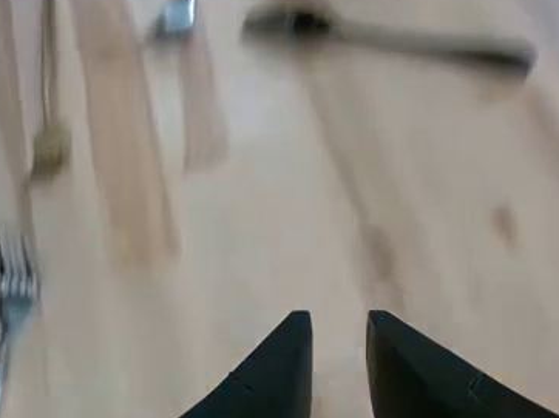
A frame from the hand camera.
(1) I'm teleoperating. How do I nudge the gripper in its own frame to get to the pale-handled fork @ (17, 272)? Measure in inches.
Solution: 7.0 to the left; 2.4 down; 6.8 forward
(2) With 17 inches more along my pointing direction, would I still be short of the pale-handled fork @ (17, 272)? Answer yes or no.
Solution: No.
